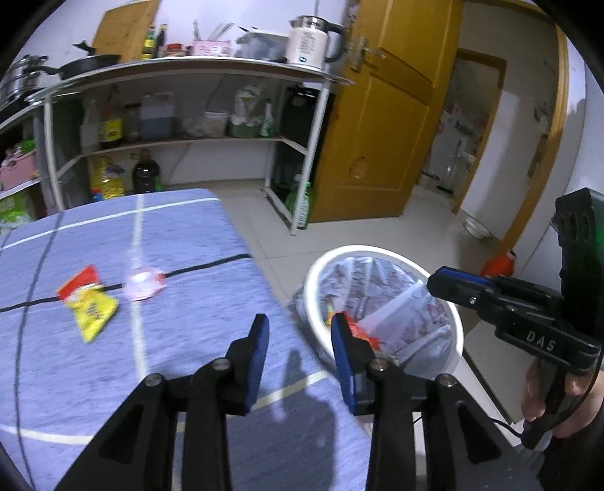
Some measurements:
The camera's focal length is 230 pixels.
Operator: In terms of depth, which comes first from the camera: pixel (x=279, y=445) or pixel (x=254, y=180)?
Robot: Pixel (x=279, y=445).
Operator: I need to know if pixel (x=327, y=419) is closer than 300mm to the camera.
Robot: Yes.
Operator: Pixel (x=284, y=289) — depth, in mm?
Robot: Around 818mm.
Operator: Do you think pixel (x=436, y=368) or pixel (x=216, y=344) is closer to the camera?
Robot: Pixel (x=216, y=344).
